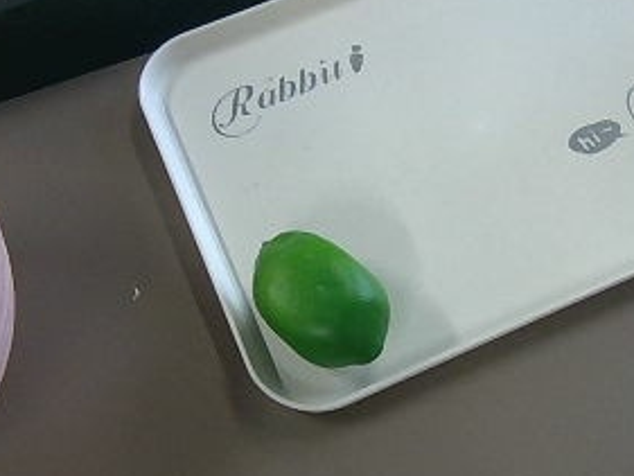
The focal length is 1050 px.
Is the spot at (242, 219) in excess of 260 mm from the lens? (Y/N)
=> Y
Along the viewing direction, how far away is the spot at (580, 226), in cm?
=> 50.0 cm
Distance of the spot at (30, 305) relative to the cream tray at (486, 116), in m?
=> 0.242 m
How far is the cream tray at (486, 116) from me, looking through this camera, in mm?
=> 535 mm
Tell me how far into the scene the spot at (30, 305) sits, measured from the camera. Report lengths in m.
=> 0.519 m
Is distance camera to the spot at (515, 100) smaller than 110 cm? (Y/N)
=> Y
